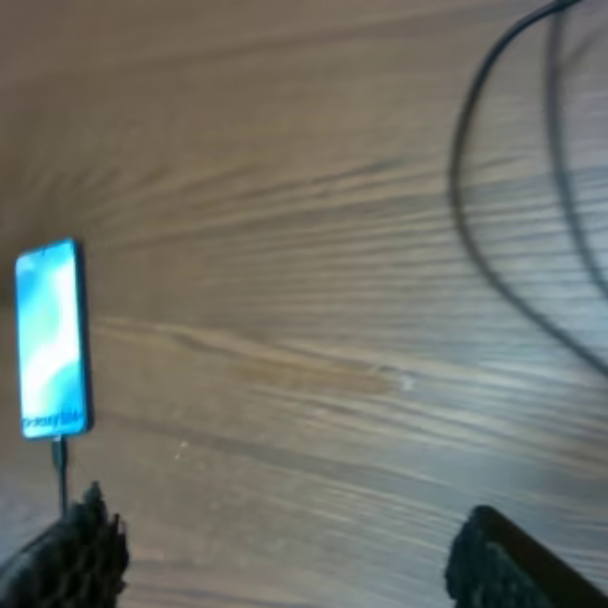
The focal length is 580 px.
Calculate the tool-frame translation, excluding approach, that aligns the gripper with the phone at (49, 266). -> 0.213m to the left and 0.089m down
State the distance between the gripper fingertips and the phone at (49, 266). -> around 0.449m
